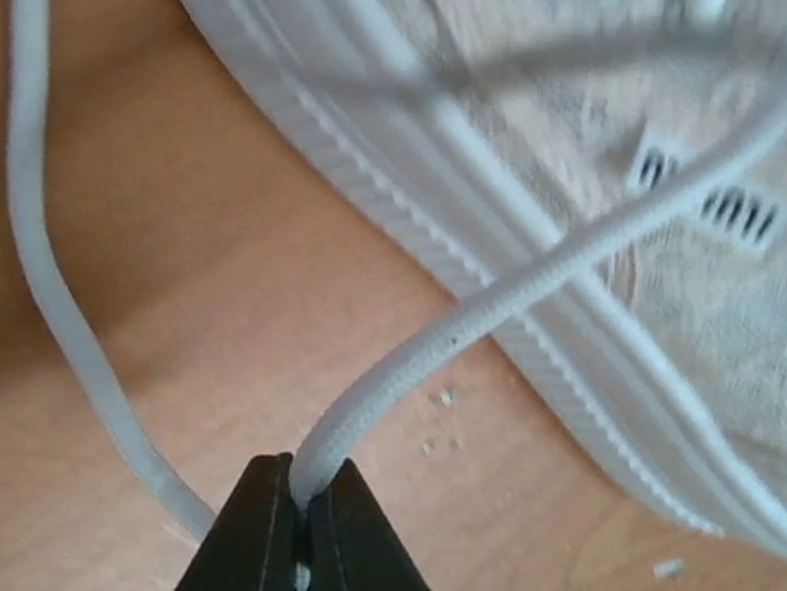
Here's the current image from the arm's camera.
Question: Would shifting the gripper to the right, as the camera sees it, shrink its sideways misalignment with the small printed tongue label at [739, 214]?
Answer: yes

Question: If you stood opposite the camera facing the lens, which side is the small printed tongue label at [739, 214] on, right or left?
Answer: left

